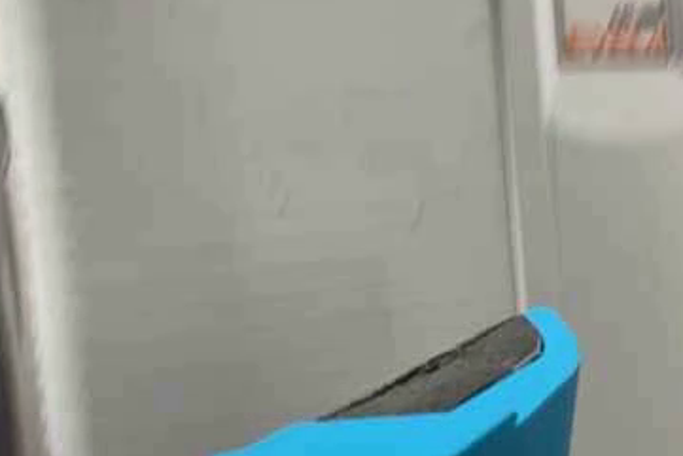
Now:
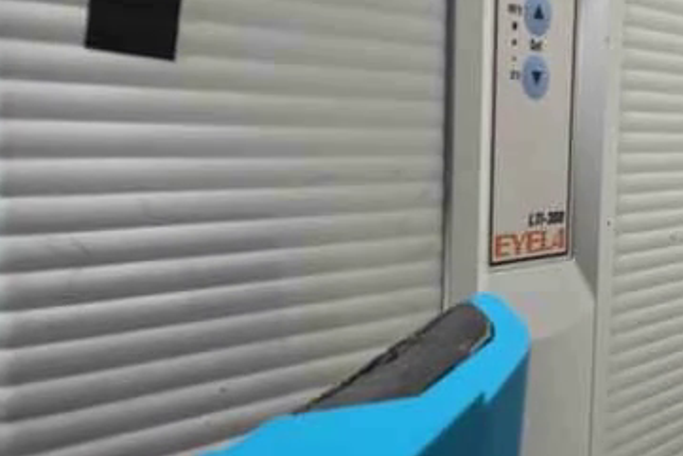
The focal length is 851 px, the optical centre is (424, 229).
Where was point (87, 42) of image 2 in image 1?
out of view
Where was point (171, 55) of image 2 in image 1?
out of view
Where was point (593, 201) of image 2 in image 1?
out of view
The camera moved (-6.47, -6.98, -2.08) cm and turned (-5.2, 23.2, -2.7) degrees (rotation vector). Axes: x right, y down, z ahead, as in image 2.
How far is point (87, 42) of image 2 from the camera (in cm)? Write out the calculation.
In image 1: out of view, so can't triangulate
Depth by eye ~ 14.5 cm
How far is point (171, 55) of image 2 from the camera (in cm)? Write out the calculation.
In image 1: out of view, so can't triangulate
Depth by eye ~ 15.5 cm
